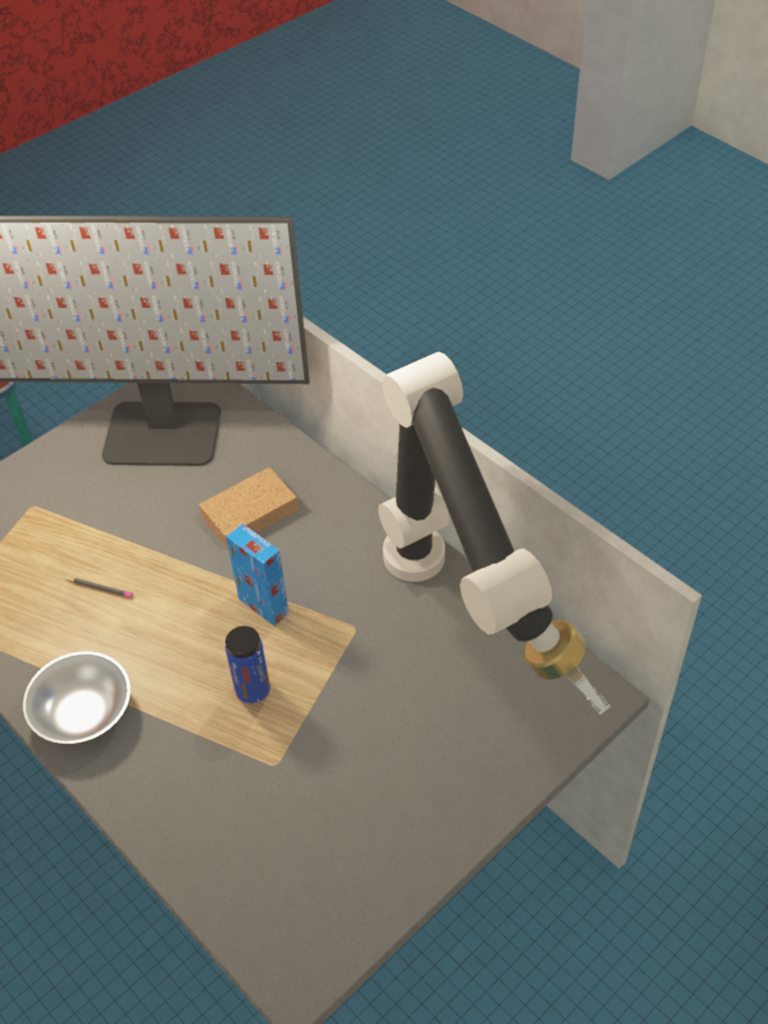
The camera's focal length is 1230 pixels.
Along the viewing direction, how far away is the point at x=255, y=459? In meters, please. 2.40 meters
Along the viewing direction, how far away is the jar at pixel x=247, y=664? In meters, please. 1.95 meters
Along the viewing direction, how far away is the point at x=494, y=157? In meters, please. 4.27 meters
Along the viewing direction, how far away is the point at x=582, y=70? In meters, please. 3.98 meters
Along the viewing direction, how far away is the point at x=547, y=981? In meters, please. 2.44 meters
